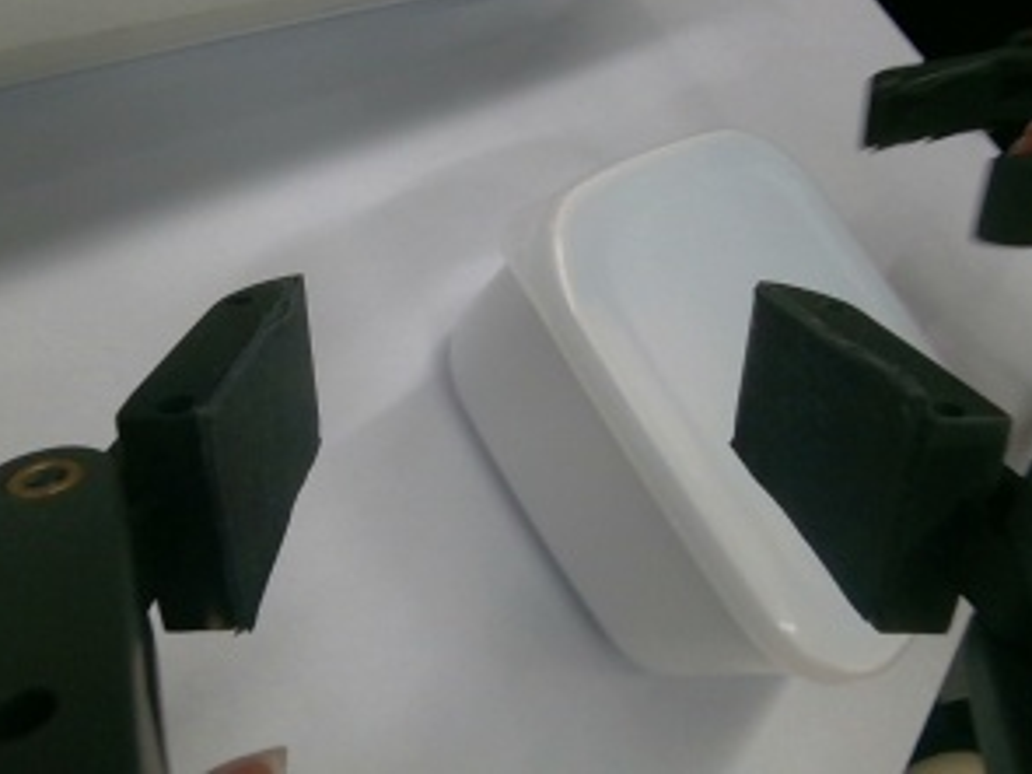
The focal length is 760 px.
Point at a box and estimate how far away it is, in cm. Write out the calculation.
Position in the image: (690, 369)
Edge pixels: (568, 190), (892, 677)
Apparent size = √((892 - 568)² + (677 - 190)²) = 585 px
Physical size ≈ 11.9 cm
Distance from the camera = focal length · physical size / apparent size = 760 · 11.9 / 585 = 15.5 cm
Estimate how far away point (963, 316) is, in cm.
35.9
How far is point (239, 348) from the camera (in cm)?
8.3
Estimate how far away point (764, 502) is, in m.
0.153
